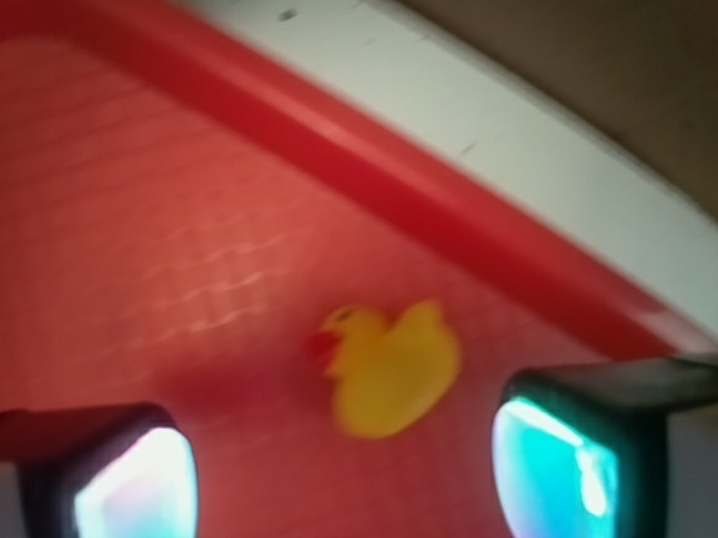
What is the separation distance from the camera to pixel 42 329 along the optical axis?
0.10 m

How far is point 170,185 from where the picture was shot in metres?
0.10

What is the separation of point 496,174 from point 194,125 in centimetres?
8.3

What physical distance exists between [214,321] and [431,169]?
65 mm

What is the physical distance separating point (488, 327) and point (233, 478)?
0.08 m

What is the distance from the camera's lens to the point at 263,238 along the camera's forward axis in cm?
10.7

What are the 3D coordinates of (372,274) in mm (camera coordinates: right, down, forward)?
(4, 1, 111)

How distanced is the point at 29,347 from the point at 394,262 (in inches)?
3.79

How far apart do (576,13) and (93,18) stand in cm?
11.6

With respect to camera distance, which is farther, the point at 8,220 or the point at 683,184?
the point at 683,184

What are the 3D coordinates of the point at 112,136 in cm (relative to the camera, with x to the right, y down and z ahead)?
(-6.3, -3.4, 10.4)

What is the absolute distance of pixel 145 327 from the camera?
10.2 centimetres

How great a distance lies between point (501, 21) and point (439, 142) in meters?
0.03

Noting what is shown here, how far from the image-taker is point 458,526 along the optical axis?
11.0 cm

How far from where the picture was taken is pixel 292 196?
0.11 meters

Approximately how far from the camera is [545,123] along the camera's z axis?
4.78 inches

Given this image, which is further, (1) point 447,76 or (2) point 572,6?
(1) point 447,76

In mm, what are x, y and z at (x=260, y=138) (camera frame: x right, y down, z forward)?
(-25, -33, 106)

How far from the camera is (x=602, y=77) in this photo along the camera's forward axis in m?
0.11

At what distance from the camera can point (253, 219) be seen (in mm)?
107
